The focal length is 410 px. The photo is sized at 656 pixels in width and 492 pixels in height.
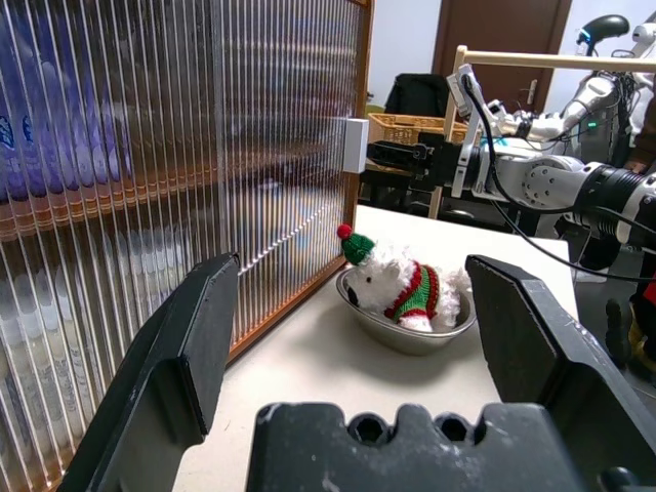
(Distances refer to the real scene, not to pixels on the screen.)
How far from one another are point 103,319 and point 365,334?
251 millimetres

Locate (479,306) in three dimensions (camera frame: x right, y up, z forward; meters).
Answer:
(0.040, -0.016, 0.106)

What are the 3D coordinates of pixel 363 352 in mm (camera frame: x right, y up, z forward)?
(33, -99, 382)

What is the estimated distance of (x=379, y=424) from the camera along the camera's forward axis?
61mm

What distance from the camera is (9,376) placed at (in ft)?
0.607

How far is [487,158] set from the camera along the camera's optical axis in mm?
427

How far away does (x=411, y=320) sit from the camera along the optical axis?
381 mm

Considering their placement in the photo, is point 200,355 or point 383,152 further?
point 383,152

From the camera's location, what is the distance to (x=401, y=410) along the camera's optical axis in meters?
0.063

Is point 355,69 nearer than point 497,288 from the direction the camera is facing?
No

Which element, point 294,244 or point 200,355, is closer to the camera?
point 200,355

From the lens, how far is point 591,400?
0.066 m

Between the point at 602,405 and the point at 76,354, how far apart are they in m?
0.235

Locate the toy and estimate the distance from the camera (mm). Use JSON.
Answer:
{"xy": [394, 286], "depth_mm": 400}

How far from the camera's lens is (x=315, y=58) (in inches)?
14.34

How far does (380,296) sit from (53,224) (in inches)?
11.49

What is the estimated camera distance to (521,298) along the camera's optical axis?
3.25 inches
